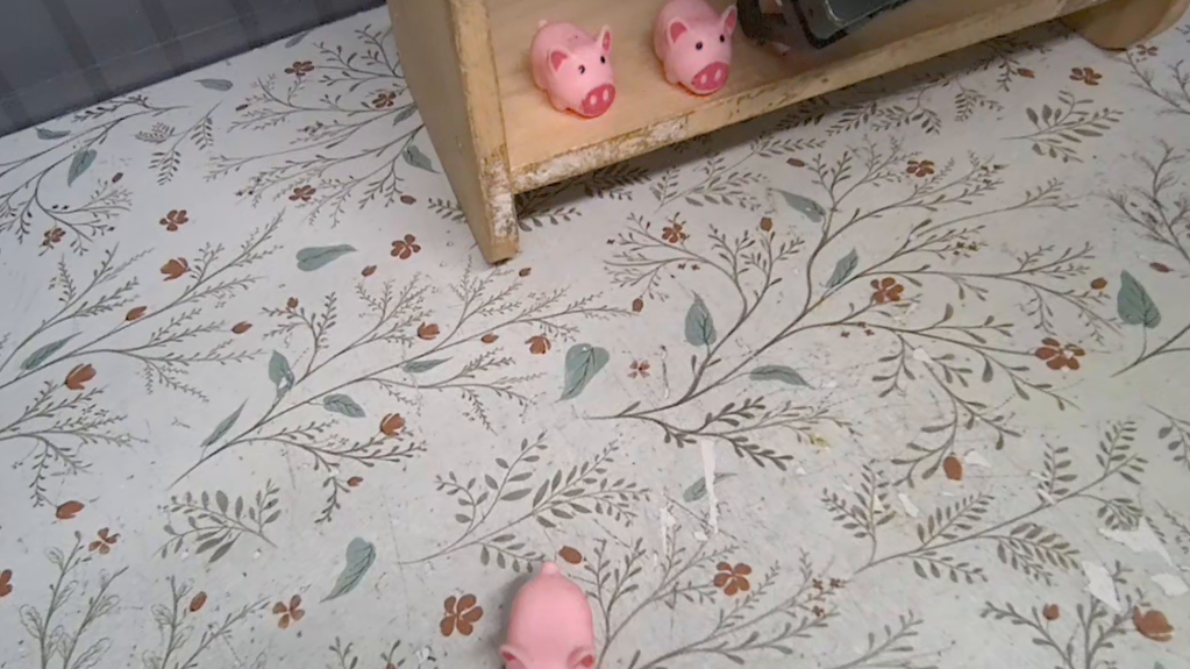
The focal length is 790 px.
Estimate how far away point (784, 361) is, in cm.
35.6
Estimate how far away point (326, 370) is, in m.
0.376
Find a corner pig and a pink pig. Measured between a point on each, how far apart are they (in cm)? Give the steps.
Corner pig: pixel (689, 29), depth: about 34.9 cm
Pink pig: pixel (549, 655), depth: about 26.4 cm
Difference in the image plane: about 24.3 cm
Depth difference = 34.9 - 26.4 = 8.5 cm
Distance = sqrt(difference in the image plane^2 + depth difference^2) = sqrt(24.3^2 + 8.5^2) = 25.7 cm
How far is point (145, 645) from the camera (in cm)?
30.6
